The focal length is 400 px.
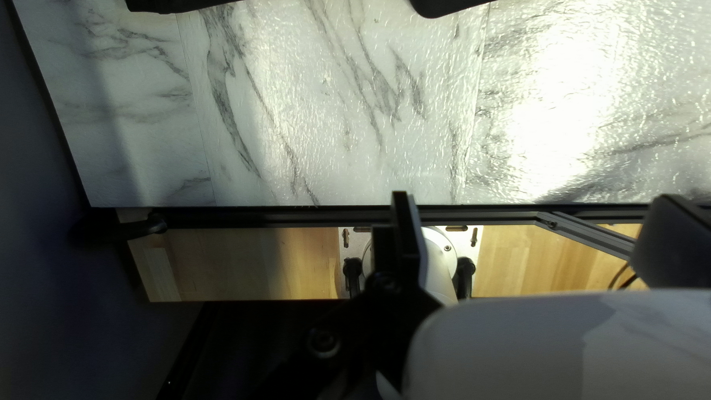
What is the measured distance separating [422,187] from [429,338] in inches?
16.73

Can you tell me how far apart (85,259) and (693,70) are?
736mm

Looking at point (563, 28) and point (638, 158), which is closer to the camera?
point (563, 28)

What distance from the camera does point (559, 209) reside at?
500 mm

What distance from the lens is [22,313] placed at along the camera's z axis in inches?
16.47

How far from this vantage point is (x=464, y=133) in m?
0.45

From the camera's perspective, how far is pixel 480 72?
42.0cm

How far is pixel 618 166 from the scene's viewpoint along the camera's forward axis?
0.47 meters

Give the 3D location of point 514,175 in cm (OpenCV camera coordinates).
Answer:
(18.7, -4.2, 47.8)

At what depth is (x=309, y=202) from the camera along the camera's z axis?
50.0 centimetres

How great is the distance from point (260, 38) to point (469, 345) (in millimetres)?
407

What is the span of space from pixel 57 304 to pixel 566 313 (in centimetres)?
56.1

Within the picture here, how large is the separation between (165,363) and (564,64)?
0.77 meters

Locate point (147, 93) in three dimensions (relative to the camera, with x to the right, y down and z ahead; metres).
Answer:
(-0.228, -0.126, 0.434)

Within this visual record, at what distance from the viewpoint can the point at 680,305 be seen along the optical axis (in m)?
0.07

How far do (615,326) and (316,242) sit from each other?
477 mm

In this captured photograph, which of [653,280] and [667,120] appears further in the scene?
[667,120]

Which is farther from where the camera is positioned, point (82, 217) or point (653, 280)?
point (82, 217)

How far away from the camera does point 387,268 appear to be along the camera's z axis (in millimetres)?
111

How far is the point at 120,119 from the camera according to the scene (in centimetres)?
44.8

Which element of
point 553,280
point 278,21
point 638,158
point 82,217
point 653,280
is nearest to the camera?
point 653,280

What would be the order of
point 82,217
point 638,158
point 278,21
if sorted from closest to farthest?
point 278,21 → point 638,158 → point 82,217

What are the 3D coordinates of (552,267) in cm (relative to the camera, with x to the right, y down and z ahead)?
(27.1, 8.1, 55.6)
